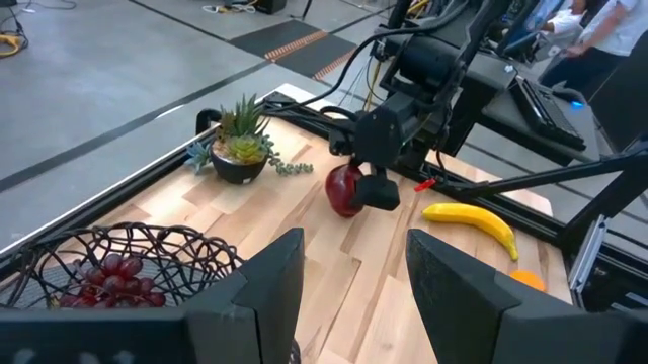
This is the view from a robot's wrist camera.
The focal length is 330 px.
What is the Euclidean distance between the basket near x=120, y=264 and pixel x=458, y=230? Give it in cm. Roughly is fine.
~57 centimeters
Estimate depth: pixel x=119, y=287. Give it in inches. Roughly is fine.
I'd say 12 inches.
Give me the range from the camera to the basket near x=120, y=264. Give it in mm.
The camera is 331 millimeters from the basket near x=120, y=264.
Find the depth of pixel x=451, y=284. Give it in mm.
Close to 76 millimeters.
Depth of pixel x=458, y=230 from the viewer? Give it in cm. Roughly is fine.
Somewhere near 65 centimeters.
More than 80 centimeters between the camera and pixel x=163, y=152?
Yes.
